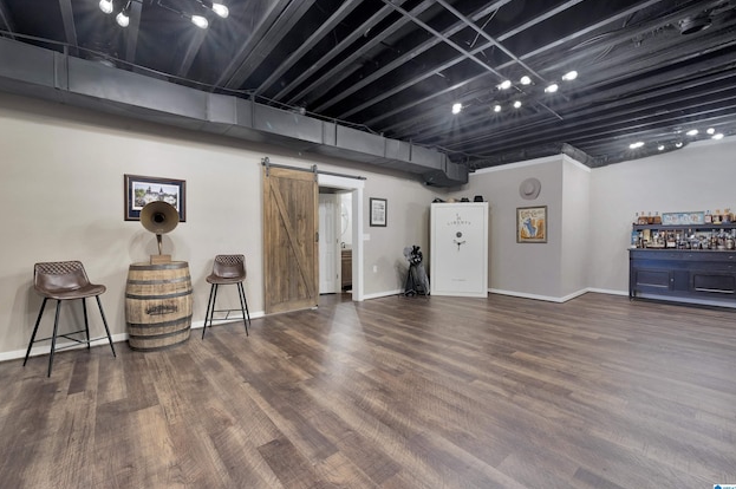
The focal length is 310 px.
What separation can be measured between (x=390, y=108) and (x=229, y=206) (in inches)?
96.0

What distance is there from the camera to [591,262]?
6366mm

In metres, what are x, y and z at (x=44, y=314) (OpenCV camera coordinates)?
(-3.09, 0.67, 2.96)

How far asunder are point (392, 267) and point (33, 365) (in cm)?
476

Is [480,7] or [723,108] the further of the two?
[723,108]

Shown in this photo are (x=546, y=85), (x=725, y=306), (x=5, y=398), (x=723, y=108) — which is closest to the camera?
(x=5, y=398)

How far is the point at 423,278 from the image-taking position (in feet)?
19.5

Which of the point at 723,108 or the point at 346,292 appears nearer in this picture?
the point at 723,108

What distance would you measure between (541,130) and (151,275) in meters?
5.46

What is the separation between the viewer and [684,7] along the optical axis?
2.25 metres

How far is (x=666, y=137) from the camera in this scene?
5.18m

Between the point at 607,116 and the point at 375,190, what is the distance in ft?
11.3

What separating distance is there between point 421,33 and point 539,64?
122cm

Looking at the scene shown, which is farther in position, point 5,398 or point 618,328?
point 618,328

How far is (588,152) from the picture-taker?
611 centimetres

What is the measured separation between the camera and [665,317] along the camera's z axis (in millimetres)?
4370

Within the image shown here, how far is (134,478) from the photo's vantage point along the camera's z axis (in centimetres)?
144

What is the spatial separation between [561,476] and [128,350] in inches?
144

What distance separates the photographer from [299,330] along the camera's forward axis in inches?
147

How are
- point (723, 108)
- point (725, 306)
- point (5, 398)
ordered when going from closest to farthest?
point (5, 398) < point (723, 108) < point (725, 306)

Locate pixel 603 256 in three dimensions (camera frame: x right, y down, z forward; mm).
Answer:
(4628, 247, 6219)

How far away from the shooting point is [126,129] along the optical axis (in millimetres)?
3324

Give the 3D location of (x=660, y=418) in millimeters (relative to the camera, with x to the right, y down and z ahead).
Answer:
(1786, 1063, 1928)
